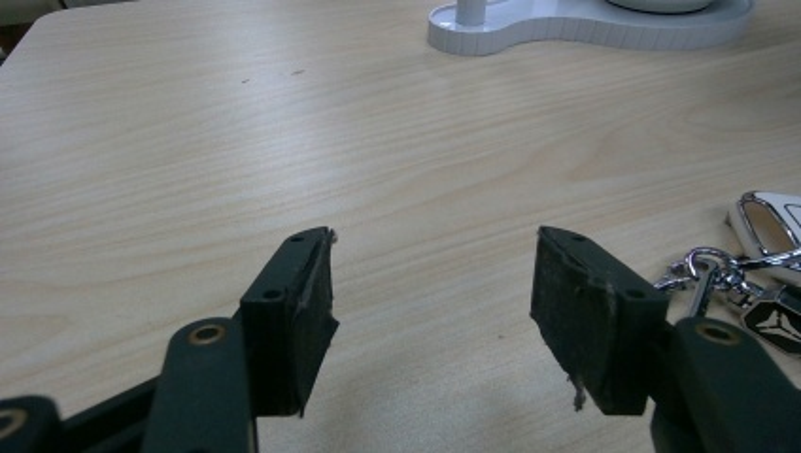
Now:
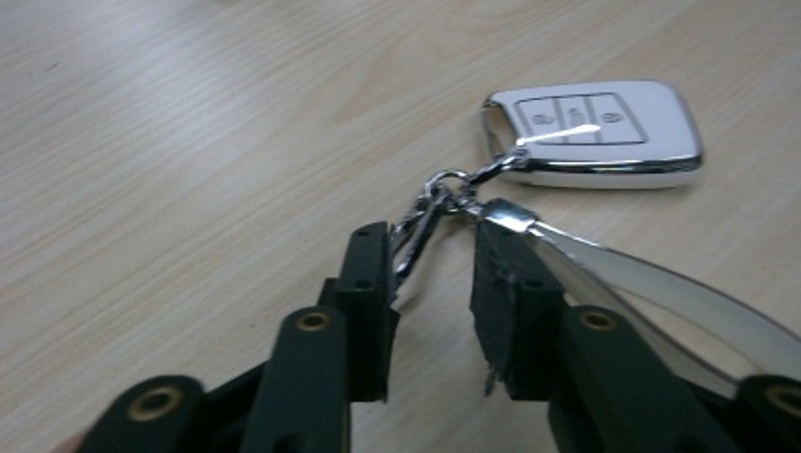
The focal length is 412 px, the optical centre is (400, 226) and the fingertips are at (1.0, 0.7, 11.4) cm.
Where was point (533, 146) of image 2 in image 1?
out of view
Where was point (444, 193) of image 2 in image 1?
[714, 268]
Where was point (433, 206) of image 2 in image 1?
[706, 277]
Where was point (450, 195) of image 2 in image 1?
[718, 271]
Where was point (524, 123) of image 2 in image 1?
[798, 225]
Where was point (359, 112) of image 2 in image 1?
[594, 175]
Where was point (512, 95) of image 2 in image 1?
[776, 197]
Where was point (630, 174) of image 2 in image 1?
out of view
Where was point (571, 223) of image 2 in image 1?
out of view
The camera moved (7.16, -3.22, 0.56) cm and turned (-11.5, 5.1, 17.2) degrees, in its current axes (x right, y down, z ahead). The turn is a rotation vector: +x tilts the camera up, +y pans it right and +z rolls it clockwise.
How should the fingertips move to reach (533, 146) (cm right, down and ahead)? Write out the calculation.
Same point in image 1: out of view, so can't triangulate
Estimated depth ≈ 12.9 cm
Right of the camera = (x - centre x) × depth / focal length = (533 - 400) × 12.9 / 412 = 4.2 cm
Down from the camera = (y - centre y) × depth / focal length = (146 - 226) × 12.9 / 412 = -2.5 cm
From the fingertips = (right, down, depth) - fingertips = (4.2, -2.5, 12.9) - (1.0, 0.7, 11.4) = (3.2, -3.2, 1.5) cm
Would closing now pinch that exact spot? no
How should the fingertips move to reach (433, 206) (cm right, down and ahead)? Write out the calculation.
Same point in image 1: (706, 277)
Lens distortion: small
Without the rotation = (706, 277) rotated by (11.5, -5.1, -17.2) degrees = (647, 111)
Disparity in x = 647 - 433 = 214 px
Pixels from centre = 647 - 400 = 247 px
Depth = (focal length × move right - pixels from centre × move ahead) / disparity = (412 × 7.16 - 247 × 0.56) / 214 = (2949.92 - 138.32) / 214 = 2811.6 / 214 = 13.1 cm
Right of the camera = (x - centre x) × depth / focal length = (433 - 400) × 13.1 / 412 = 1.0 cm
Down from the camera = (y - centre y) × depth / focal length = (206 - 226) × 13.1 / 412 = -0.6 cm
From the fingertips = (right, down, depth) - fingertips = (1.0, -0.6, 13.1) - (1.0, 0.7, 11.4) = (0.0, -1.3, 1.7) cm
Would closing now pinch that exact spot? no
